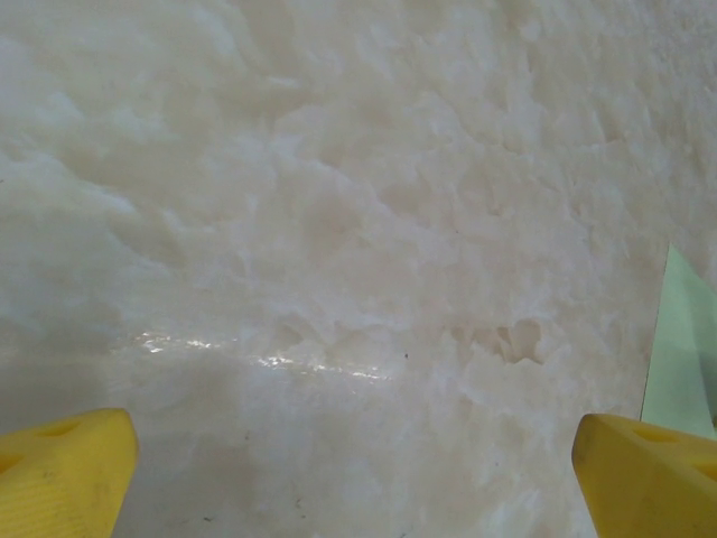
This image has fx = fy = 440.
The gap from the gripper tips to the green paper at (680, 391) is around 39.2 centimetres.
